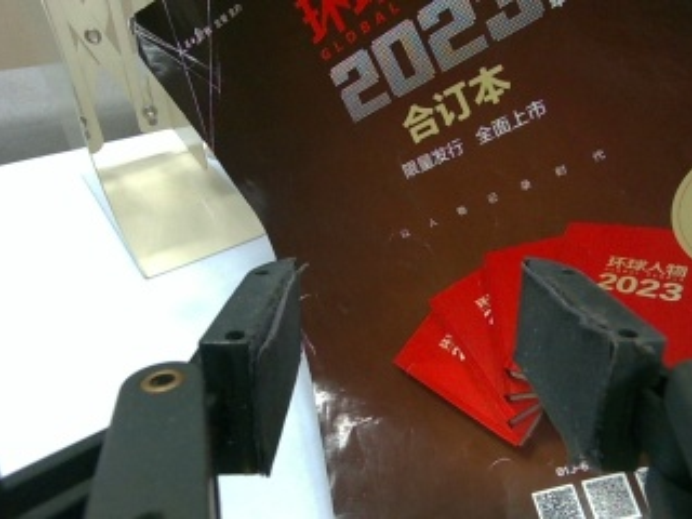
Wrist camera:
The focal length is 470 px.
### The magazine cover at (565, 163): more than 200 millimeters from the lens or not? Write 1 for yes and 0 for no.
0

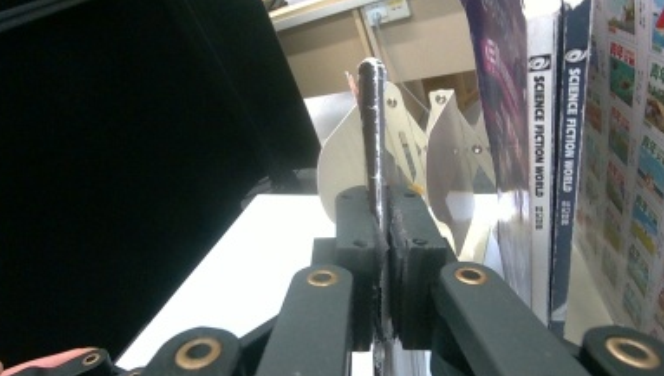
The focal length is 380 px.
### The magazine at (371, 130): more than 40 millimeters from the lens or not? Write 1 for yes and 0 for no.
1

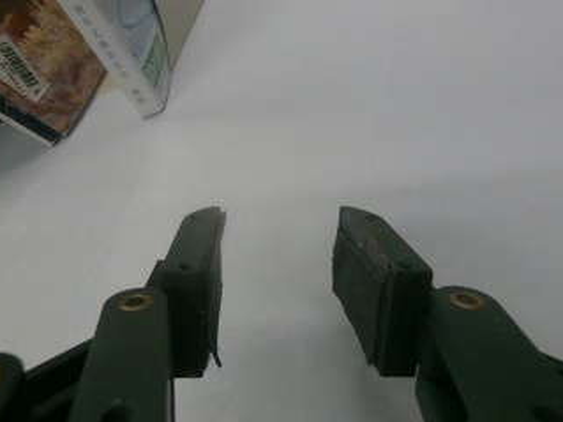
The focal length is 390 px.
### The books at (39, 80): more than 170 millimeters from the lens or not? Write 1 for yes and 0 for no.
1

